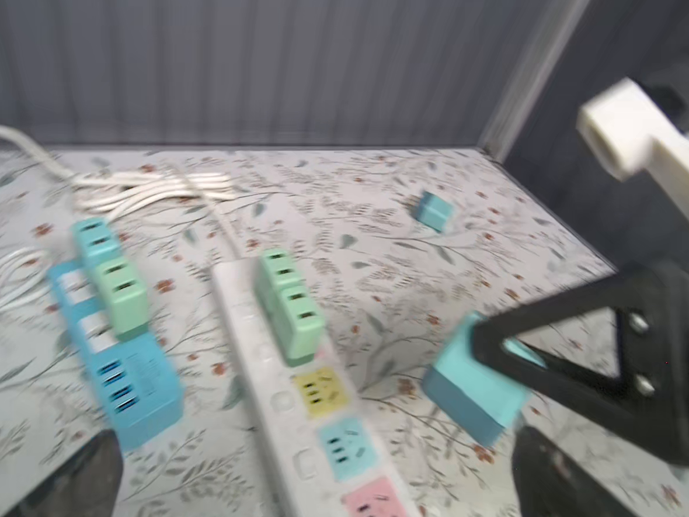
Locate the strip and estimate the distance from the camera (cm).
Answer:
(282, 398), 29.7 cm

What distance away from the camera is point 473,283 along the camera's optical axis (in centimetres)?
50.0

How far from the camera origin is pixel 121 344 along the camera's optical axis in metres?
0.289

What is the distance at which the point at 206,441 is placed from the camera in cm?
29.2

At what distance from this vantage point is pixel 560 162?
74.2 cm

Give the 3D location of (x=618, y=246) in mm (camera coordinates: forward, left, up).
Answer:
(676, -444, 22)

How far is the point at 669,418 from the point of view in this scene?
14.6 centimetres

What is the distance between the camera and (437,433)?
0.349 metres

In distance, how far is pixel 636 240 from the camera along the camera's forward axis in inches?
25.66

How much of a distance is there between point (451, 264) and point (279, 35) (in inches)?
14.91

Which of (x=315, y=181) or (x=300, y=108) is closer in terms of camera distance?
(x=315, y=181)

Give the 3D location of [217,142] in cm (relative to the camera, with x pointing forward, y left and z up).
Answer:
(60.4, 20.4, 17.5)

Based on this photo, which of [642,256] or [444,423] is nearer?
[444,423]

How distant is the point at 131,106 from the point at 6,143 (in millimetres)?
155

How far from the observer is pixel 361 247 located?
489mm

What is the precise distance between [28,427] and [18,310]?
0.104 m

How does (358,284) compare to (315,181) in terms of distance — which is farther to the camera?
(315,181)

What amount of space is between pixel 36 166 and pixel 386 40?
51.6 centimetres
